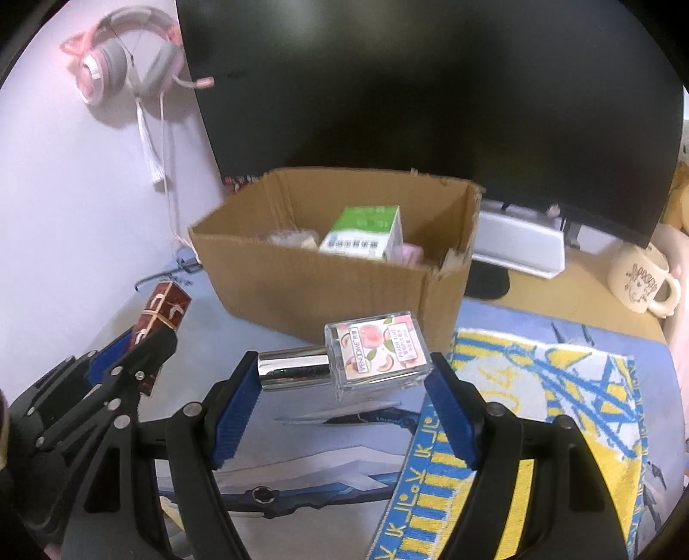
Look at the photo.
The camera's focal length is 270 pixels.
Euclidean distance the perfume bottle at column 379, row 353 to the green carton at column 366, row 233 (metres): 0.100
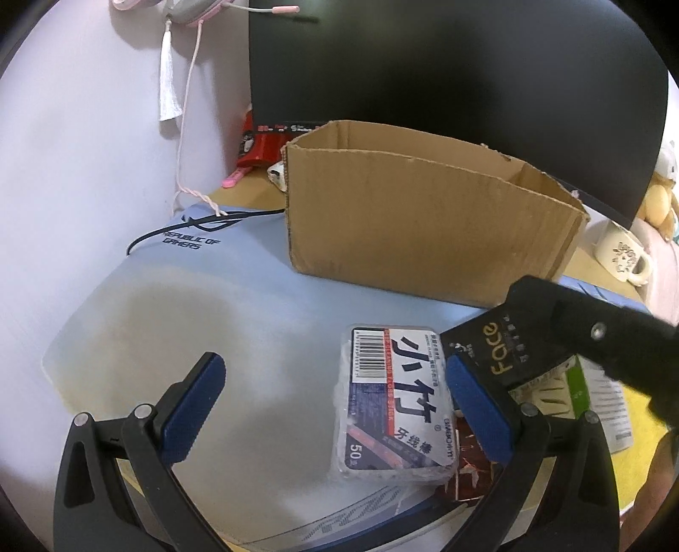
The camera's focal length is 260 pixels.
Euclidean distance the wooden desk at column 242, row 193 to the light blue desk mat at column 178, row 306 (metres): 0.229
